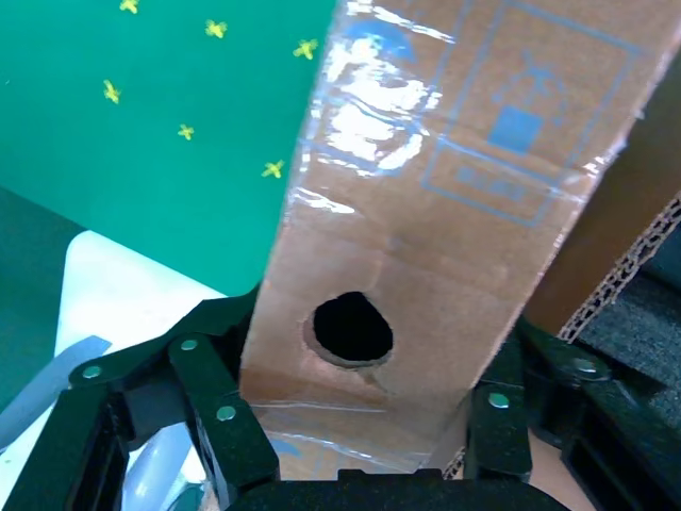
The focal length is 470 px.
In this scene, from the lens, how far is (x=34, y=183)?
38.5 cm

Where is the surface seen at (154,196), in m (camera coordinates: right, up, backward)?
(-0.147, 0.047, -0.366)

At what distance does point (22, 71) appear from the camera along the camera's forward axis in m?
0.336

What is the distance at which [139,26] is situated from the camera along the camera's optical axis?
30.3 centimetres

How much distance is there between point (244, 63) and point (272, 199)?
9.5 cm

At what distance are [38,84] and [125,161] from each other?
3.15 inches

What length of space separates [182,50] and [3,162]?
7.91 inches

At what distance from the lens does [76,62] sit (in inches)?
12.75

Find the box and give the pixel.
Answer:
(434, 193)

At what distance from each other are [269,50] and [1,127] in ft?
0.780

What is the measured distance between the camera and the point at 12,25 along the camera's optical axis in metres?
0.320

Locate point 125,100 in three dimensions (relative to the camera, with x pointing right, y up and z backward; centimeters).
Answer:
(-15.5, 11.1, -33.1)

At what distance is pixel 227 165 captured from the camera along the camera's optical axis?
339 mm

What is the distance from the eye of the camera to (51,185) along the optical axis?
38.2 centimetres

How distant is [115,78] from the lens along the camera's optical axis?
1.062ft
